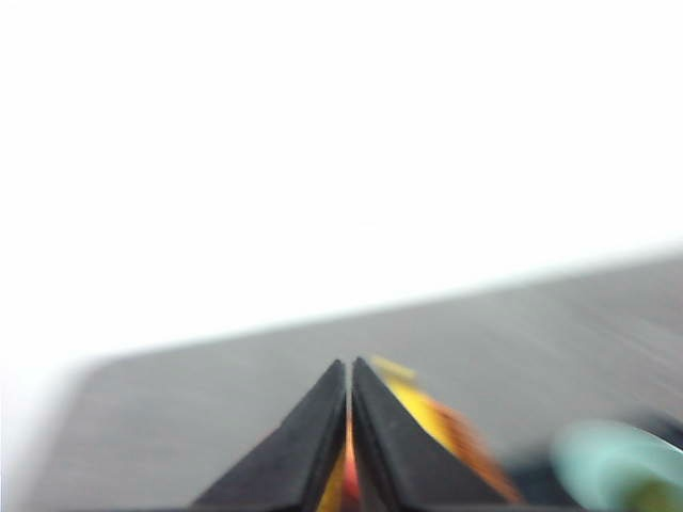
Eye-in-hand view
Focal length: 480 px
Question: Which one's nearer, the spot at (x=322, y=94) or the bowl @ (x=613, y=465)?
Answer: The bowl @ (x=613, y=465).

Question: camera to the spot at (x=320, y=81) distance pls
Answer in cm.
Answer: ~68.9 cm.

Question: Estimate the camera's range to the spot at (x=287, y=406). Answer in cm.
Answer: ~61.4 cm.

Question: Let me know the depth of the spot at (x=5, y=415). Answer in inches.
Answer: ~27.7 in.

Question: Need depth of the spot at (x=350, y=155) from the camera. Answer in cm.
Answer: ~73.7 cm.

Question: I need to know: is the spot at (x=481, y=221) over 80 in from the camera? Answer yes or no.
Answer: No.

